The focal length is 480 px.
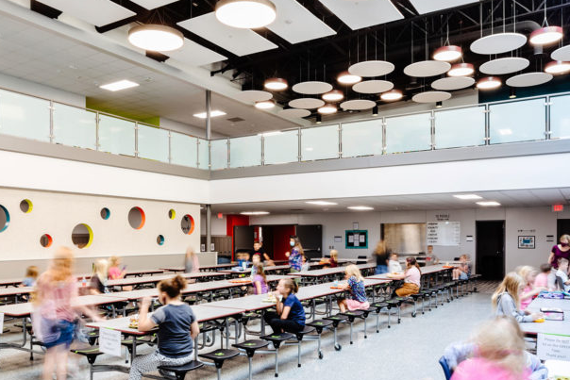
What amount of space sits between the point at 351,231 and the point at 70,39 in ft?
44.5

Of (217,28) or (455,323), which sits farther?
(217,28)

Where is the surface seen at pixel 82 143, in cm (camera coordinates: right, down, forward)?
(-499, -114, 1175)

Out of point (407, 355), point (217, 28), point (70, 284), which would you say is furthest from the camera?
point (217, 28)

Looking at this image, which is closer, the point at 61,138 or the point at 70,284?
the point at 70,284

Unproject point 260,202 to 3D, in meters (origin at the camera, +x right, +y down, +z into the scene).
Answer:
(-0.72, 0.36, 14.24)

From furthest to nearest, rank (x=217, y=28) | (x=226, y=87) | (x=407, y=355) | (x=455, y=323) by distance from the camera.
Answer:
(x=226, y=87), (x=217, y=28), (x=455, y=323), (x=407, y=355)

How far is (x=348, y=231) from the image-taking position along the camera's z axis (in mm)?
20873

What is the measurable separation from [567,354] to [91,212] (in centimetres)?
1094

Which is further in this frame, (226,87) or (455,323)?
(226,87)

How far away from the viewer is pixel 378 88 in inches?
577

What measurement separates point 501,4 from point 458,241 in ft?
29.2

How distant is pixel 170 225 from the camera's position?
1441 centimetres

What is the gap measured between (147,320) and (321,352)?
125 inches

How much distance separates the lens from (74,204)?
464 inches

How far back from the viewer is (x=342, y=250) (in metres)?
21.1

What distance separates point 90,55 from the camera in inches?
478

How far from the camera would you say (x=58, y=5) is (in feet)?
31.9

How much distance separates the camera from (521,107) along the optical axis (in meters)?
10.4

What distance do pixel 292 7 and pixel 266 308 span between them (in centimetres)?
637

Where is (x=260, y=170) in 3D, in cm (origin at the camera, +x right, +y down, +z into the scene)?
(-71, -58, 1404)

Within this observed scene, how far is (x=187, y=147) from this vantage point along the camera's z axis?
14.6 m

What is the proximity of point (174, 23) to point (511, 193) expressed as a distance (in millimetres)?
9585
